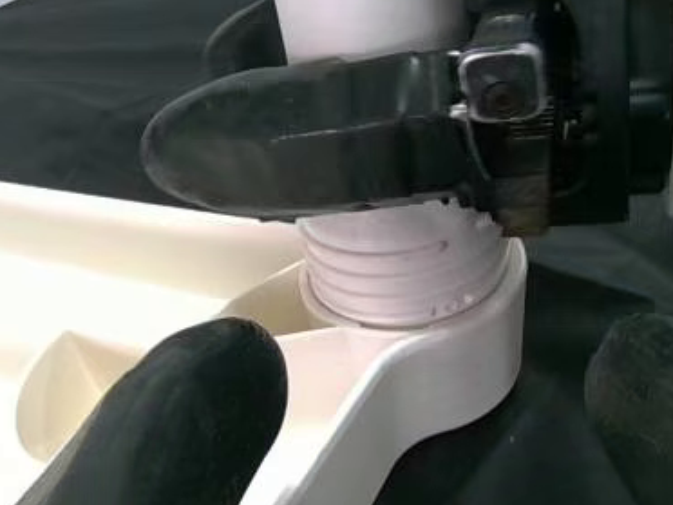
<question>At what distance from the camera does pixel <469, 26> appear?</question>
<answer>137 mm.</answer>
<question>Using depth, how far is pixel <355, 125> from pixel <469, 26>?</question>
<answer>34 mm.</answer>
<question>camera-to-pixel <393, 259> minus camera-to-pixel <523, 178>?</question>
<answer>36 mm.</answer>
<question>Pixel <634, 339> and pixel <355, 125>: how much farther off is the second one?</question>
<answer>32 mm.</answer>
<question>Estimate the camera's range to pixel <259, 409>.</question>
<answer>91 mm.</answer>
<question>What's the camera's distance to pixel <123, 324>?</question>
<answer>213 mm.</answer>
